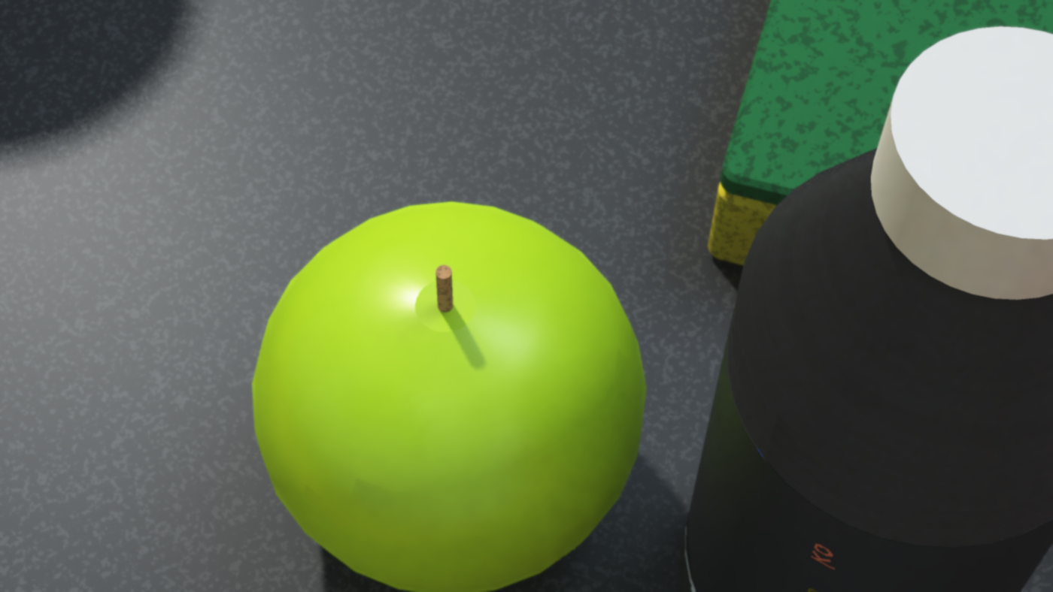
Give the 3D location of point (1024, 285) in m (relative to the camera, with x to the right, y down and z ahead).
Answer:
(0.057, -0.001, 0.208)

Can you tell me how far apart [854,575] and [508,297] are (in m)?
0.070

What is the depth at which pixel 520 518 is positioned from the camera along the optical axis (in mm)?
285

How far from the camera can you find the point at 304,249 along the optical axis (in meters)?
0.362

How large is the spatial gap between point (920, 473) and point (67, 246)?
0.197 meters

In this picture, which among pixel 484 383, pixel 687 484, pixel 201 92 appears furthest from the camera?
pixel 201 92

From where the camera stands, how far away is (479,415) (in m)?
0.279

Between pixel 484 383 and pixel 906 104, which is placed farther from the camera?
pixel 484 383

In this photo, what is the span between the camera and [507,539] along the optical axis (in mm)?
287

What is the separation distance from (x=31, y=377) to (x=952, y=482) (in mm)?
190

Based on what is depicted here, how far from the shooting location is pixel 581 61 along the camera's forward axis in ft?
1.271

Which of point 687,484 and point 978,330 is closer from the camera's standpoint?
point 978,330

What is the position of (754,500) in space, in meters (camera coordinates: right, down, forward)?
(0.033, 0.029, 0.258)

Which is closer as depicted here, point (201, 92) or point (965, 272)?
point (965, 272)

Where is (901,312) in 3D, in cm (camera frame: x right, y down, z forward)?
(4.5, 0.2, 21.9)

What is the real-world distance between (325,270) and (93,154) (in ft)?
0.326

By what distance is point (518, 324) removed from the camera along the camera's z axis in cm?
28.4

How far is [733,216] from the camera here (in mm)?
346

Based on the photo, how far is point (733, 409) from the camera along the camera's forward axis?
0.830ft

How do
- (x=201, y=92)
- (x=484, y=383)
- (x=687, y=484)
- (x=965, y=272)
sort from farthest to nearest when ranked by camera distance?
(x=201, y=92) > (x=687, y=484) > (x=484, y=383) > (x=965, y=272)

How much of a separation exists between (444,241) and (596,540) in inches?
2.79

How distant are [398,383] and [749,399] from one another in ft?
0.200

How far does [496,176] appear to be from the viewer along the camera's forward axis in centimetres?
37.2
